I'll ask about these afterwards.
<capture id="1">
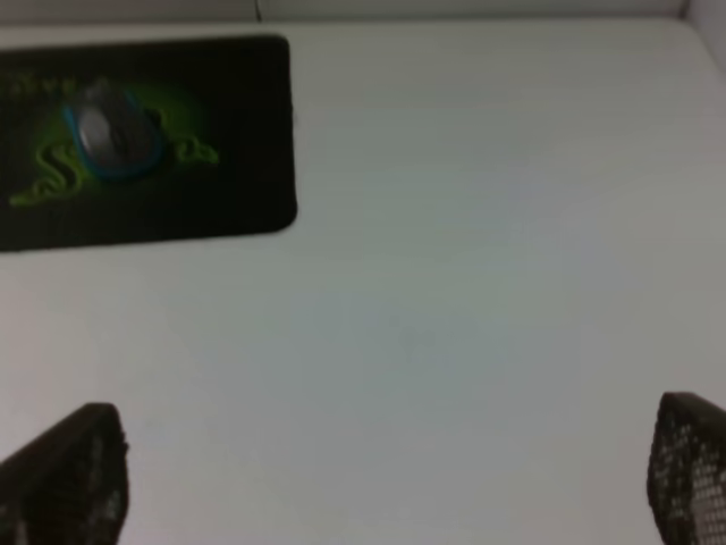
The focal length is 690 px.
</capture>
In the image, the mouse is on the left.
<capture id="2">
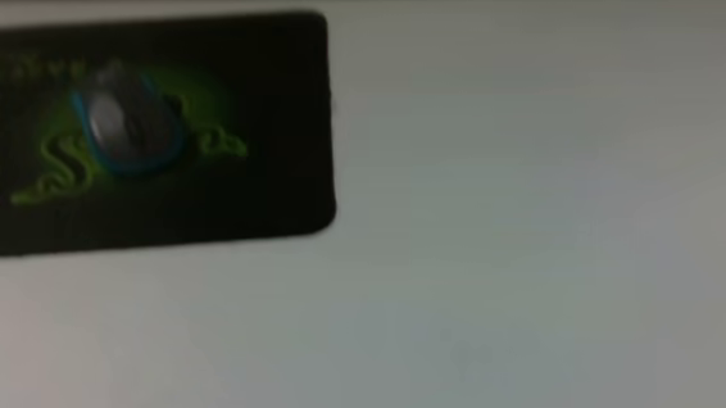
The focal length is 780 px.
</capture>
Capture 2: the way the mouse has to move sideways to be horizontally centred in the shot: right.
